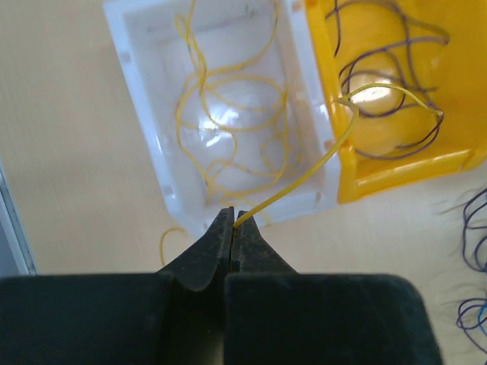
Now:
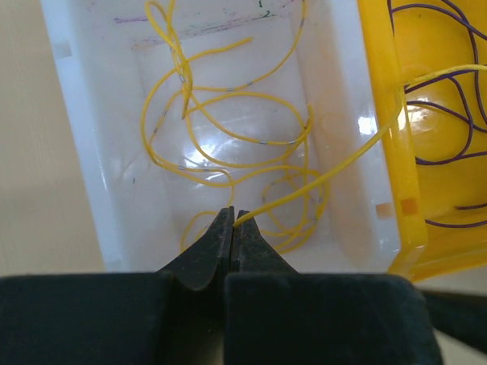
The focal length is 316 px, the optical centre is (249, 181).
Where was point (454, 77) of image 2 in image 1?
[392, 51]
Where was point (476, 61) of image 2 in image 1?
[407, 38]
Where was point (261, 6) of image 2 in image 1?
[247, 10]
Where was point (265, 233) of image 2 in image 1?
[261, 175]
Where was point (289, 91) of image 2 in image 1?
[271, 70]
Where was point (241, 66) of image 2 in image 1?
[236, 54]
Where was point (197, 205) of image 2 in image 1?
[212, 156]
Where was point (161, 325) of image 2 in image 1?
on the gripper
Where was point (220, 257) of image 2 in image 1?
on the gripper
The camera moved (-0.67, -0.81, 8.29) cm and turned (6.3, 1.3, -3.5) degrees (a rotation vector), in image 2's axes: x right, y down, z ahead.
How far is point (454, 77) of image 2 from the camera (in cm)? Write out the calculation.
Match in image 1: (392, 51)
Lens distortion: small
With the camera's turn undone = (392, 51) rotated by (-6.3, -1.3, 3.5) degrees = (385, 99)
Shift in x = 385 − 454 = -69 px
Pixels from centre = 385 − 249 = 136 px
Depth = (focal length × move right − pixels from centre × move ahead) ÷ shift = (316 × (-0.67) − 136 × 8.29) ÷ (-69) = (-211.72 − 1127.44) ÷ (-69) = -1339.16 ÷ (-69) = 19.4 cm
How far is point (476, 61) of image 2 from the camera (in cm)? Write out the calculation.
Match in image 1: (407, 38)
Lens distortion: small
With the camera's turn undone = (407, 38) rotated by (-6.3, -1.3, 3.5) degrees = (399, 88)
Shift in x = 399 − 476 = -77 px
Pixels from centre = 399 − 249 = 150 px
Depth = (focal length × move right − pixels from centre × move ahead) ÷ shift = (316 × (-0.67) − 150 × 8.29) ÷ (-77) = (-211.72 − 1243.5) ÷ (-77) = -1455.22 ÷ (-77) = 18.9 cm
